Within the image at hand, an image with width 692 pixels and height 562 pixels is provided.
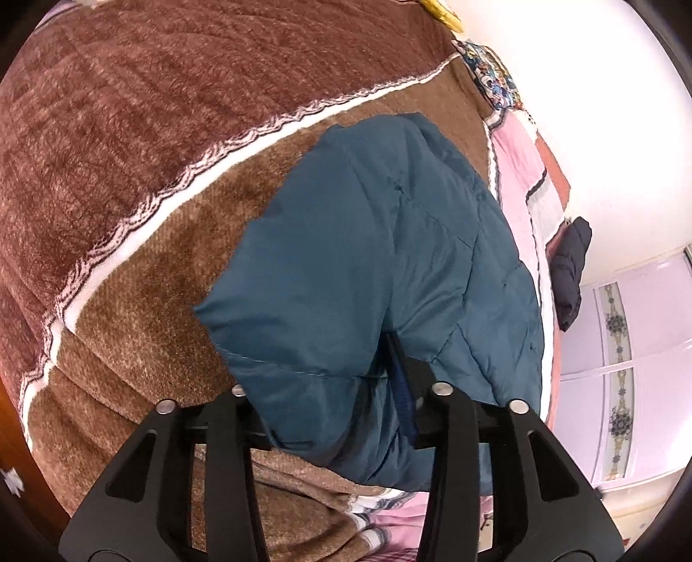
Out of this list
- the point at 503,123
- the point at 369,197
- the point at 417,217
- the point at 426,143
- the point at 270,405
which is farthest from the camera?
the point at 503,123

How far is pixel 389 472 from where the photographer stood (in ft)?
0.34

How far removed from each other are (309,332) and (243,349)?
0.94 inches

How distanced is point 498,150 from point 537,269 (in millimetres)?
482

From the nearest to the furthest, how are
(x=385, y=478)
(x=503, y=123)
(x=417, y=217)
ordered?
1. (x=385, y=478)
2. (x=417, y=217)
3. (x=503, y=123)

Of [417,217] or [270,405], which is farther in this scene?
[417,217]

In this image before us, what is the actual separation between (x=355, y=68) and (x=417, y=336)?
12.66 inches

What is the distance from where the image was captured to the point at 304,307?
9.5cm

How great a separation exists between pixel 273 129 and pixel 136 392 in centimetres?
19.0

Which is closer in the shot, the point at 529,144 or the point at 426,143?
the point at 426,143

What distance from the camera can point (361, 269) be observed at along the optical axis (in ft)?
0.39

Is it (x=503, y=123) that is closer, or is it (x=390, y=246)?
(x=390, y=246)

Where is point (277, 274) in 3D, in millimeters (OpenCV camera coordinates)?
(-24, -1, 94)

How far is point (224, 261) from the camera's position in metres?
0.14

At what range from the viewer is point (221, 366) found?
0.393 feet

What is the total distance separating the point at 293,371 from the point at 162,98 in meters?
0.19

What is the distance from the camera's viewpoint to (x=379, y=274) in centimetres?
12.8

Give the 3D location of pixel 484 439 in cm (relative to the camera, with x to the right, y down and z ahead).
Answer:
(4.6, 5.3, 6.6)

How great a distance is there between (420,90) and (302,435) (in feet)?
1.76

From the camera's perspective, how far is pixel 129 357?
0.09 metres

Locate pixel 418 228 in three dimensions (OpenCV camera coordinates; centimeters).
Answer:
(4.8, -3.2, 16.6)

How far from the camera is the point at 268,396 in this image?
2.99 inches

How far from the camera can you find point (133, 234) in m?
0.10
